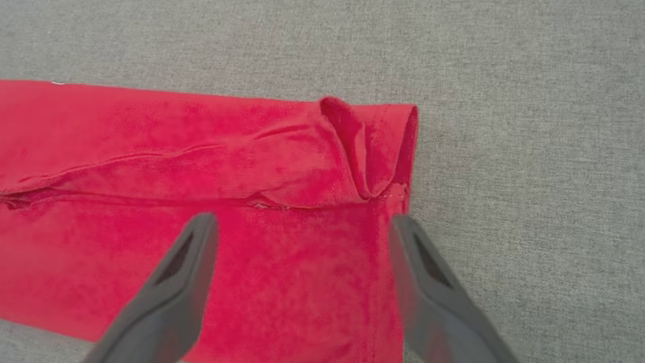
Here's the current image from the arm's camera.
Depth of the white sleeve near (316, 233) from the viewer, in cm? White sleeve not found
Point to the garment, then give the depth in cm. (132, 161), 23.1 centimeters
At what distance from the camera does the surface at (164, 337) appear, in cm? 7.6
